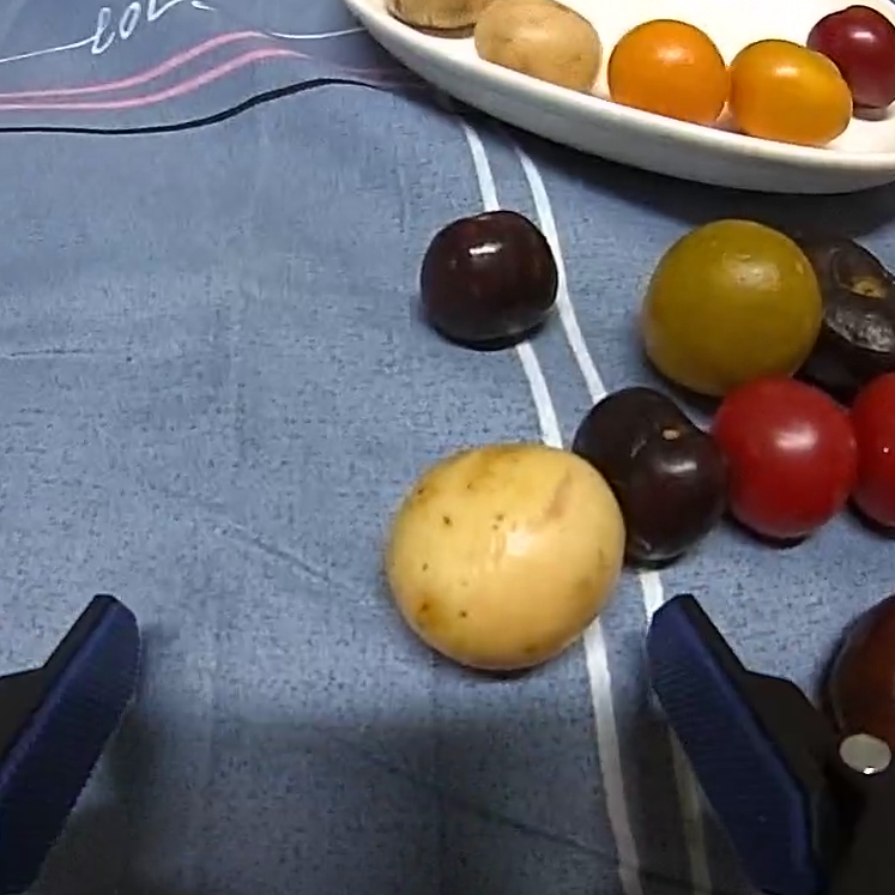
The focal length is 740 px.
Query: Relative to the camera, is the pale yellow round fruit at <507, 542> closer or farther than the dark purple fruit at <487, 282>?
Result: Closer.
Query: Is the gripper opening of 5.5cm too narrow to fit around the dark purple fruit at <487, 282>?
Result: No.
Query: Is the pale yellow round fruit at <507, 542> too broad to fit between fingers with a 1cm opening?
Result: Yes.
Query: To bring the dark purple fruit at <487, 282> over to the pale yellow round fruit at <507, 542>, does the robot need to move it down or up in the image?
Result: Down.
